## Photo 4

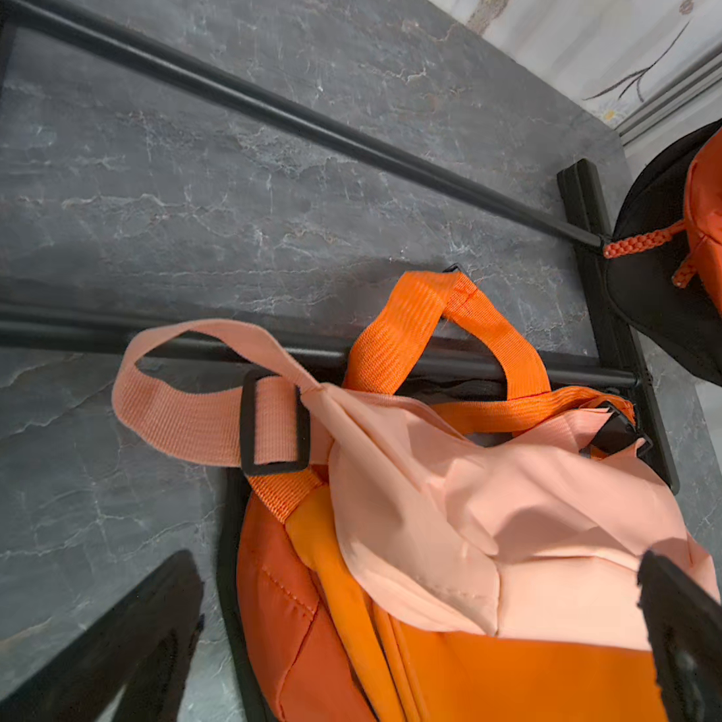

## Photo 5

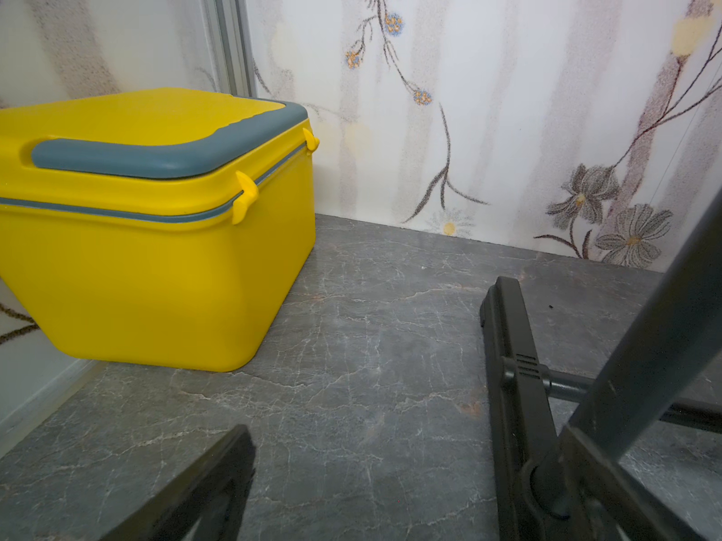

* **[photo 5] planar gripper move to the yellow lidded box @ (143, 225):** left: 14 centimeters / up: 4 centimeters
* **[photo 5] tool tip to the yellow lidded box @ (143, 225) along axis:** 9 centimeters
